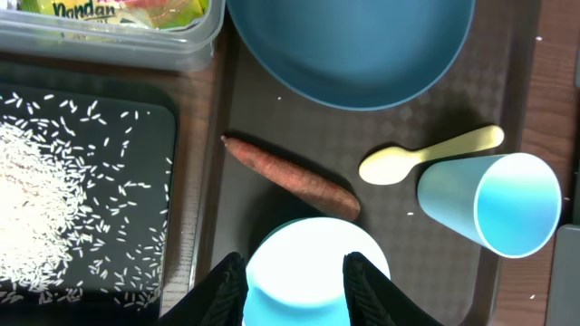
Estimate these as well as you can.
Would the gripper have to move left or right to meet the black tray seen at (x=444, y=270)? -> right
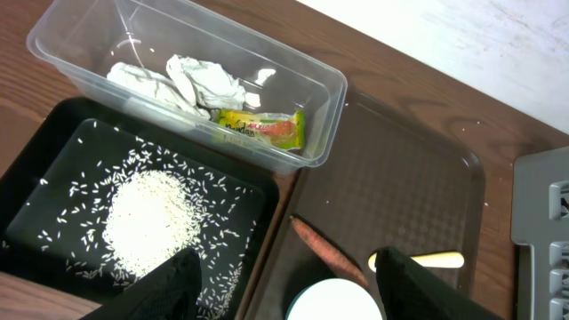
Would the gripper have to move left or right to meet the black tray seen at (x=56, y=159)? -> left
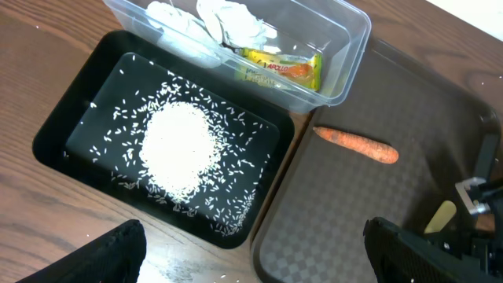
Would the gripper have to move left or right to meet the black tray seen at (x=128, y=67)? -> left
